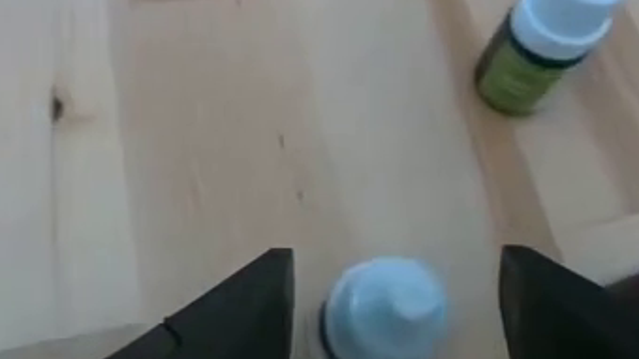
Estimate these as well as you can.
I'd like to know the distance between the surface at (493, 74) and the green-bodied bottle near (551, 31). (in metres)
0.021 metres
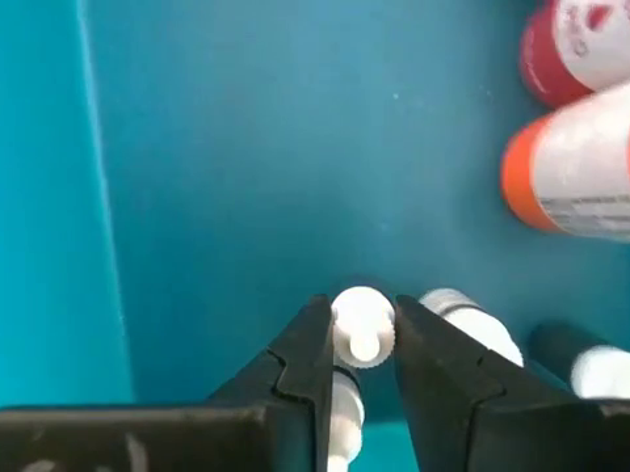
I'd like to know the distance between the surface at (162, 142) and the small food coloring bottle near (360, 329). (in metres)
0.085 metres
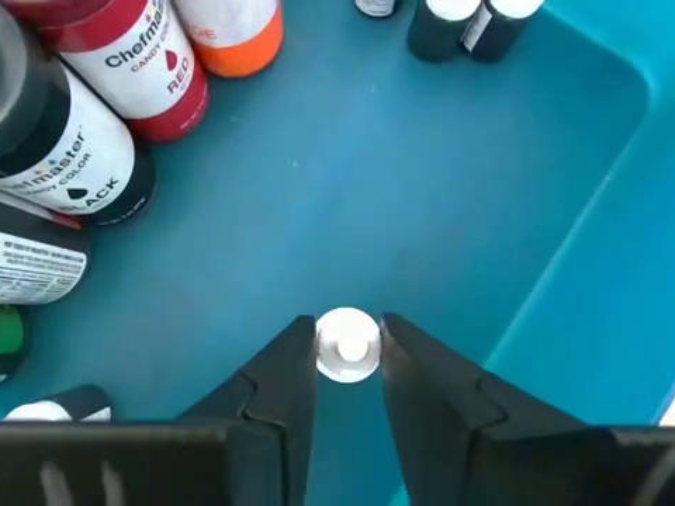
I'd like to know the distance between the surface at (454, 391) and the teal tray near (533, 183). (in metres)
0.120 metres
